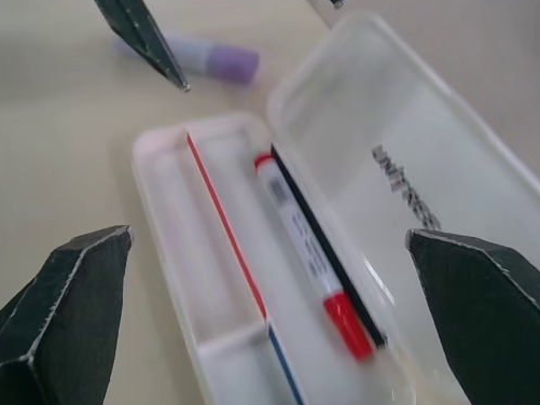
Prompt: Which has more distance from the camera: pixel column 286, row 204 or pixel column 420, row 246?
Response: pixel column 286, row 204

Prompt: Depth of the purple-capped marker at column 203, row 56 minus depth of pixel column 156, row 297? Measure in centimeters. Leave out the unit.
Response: 10.0

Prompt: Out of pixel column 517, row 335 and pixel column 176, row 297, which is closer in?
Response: pixel column 517, row 335

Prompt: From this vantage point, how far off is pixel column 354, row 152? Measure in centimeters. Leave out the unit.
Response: 24.3

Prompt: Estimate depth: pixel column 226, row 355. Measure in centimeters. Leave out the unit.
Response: 20.4

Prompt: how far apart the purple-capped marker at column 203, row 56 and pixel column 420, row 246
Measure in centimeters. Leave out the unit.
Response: 26.2

